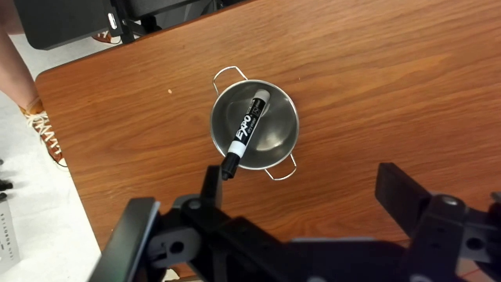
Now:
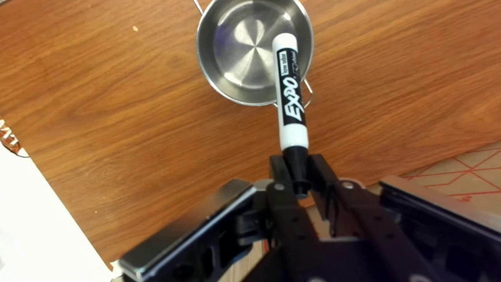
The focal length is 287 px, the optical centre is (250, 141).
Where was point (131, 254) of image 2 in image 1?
on the gripper
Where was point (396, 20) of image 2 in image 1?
[378, 114]
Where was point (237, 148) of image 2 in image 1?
[235, 196]
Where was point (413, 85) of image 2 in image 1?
hidden
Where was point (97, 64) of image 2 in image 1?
[136, 113]
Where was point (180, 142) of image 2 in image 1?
[189, 184]
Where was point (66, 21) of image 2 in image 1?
[120, 80]
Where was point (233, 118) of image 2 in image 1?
hidden
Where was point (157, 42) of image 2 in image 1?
[184, 103]
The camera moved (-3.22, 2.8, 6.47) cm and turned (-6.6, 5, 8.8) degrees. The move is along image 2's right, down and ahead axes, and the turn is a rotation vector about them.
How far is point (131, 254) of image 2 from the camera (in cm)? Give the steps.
Match in image 1: it moves with the camera, so can't triangulate
Depth by eye ≈ 8.8 cm
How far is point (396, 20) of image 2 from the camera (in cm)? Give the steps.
Match in image 1: (378, 114)
Lens distortion: small
Corrected for the turn = (378, 114) rotated by (6.6, -5, -8.8) degrees = (343, 64)
Parallax in x = 343 - 396 = -53 px
Pixels from centre = 343 - 250 = 93 px
Depth = (focal length · move right - pixels from centre · move ahead) / parallax = (287 · (-3.22) - 93 · 6.47) / (-53) = (-924.14 - 601.71) / (-53) = -1525.85 / (-53) = 28.8 cm
